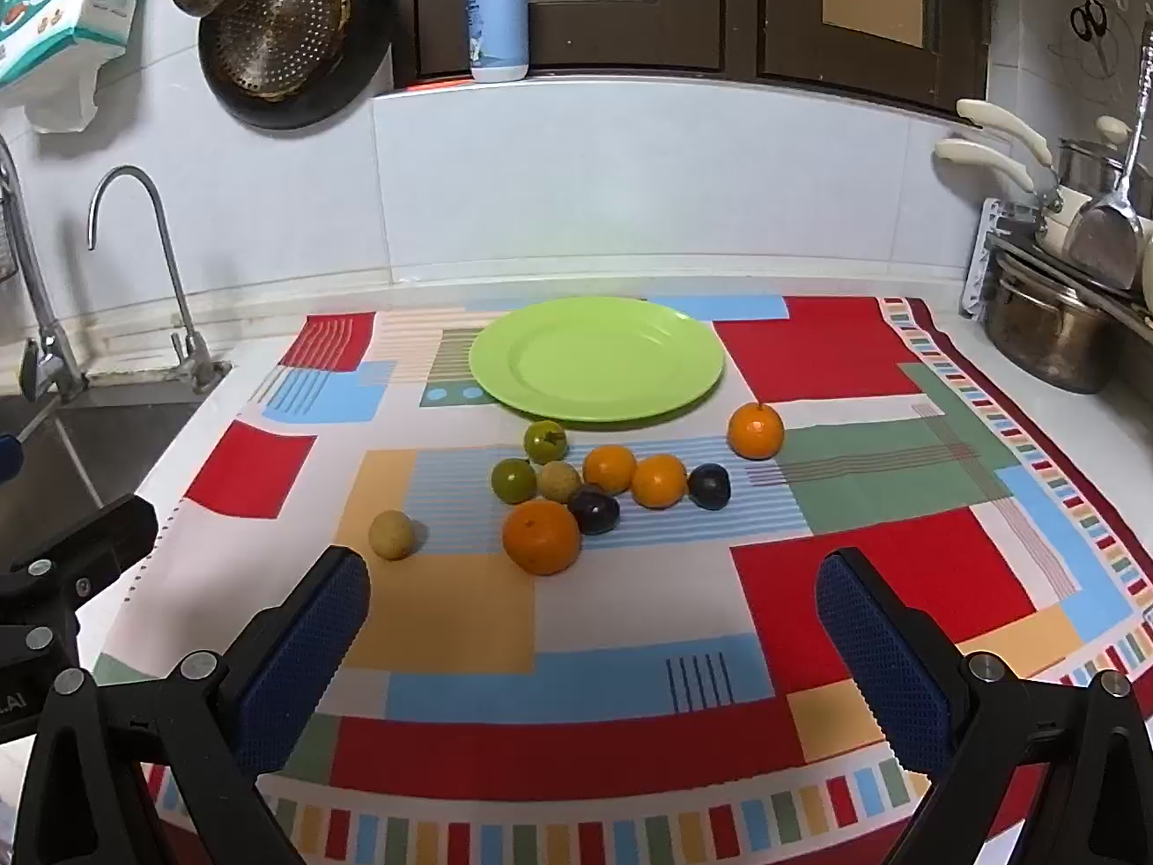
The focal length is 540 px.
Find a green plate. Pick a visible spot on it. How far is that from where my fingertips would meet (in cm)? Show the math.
Where the fingertips would meet: pixel (597, 537), depth ~ 12.9 cm
Green plate: pixel (592, 357), depth ~ 48.5 cm
Ahead = object depth - fingertip depth = 48.5 - 12.9 = 35.6 cm
Right of the fingertips ~ -0.1 cm
Down from the fingertips ~ -6.5 cm
Distance = sqrt(ahead**2 + right**2 + down**2) = sqrt(35.6**2 + (-0.1)**2 + (-6.5)**2) = 36.2 cm
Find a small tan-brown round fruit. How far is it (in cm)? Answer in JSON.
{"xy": [391, 531], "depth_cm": 28.5}
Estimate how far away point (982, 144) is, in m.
0.50
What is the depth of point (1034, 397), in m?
0.43
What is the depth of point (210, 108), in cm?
42.0
